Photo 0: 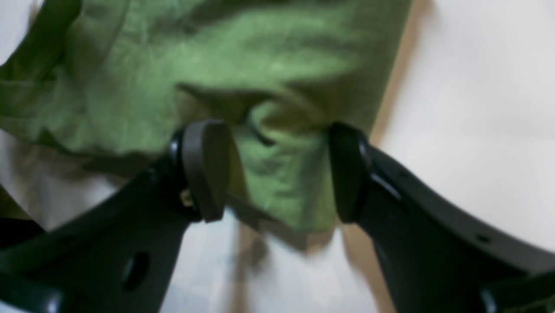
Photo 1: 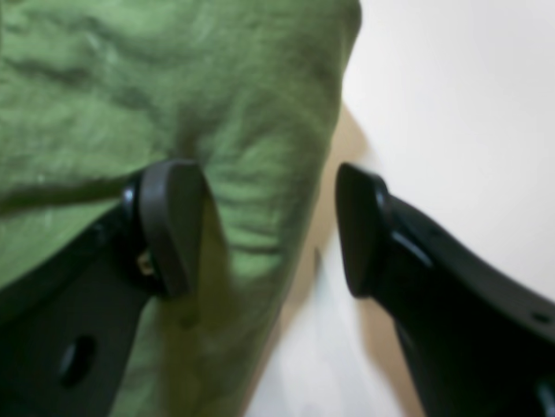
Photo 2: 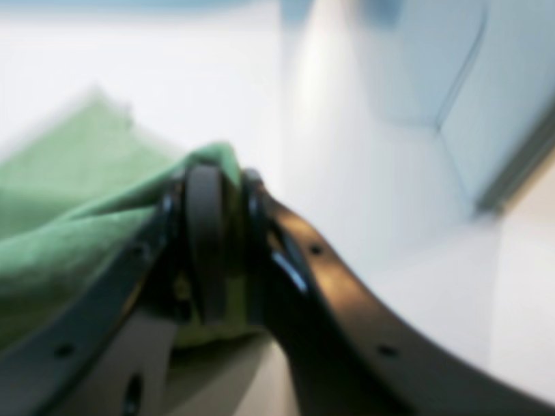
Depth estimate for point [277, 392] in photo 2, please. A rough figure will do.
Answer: around 9 in
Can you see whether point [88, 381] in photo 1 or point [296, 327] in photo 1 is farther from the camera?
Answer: point [296, 327] in photo 1
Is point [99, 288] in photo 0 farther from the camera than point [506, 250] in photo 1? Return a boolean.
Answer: false
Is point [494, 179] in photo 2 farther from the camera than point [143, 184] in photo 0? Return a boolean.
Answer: true
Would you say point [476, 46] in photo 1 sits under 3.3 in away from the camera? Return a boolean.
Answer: false
